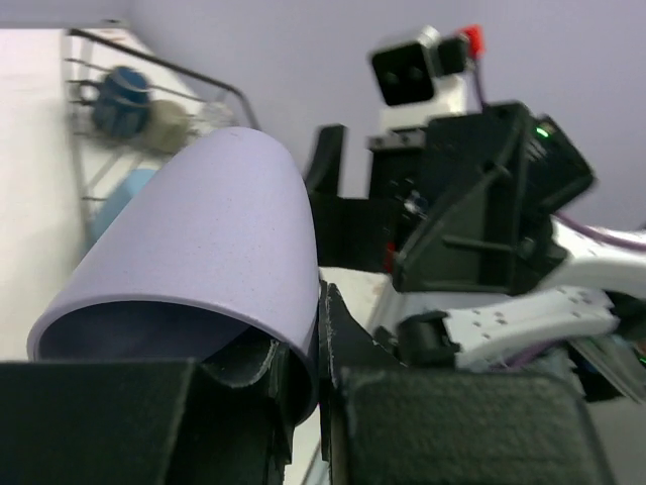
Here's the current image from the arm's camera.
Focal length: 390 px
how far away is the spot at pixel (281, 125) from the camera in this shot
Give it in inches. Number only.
30.6
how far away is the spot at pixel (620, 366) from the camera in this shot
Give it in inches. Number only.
51.0
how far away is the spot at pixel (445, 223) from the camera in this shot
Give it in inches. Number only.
6.9
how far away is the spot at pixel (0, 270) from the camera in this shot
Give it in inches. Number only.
14.7
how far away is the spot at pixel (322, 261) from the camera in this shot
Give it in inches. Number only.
10.5
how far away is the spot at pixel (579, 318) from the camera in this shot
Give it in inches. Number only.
18.4
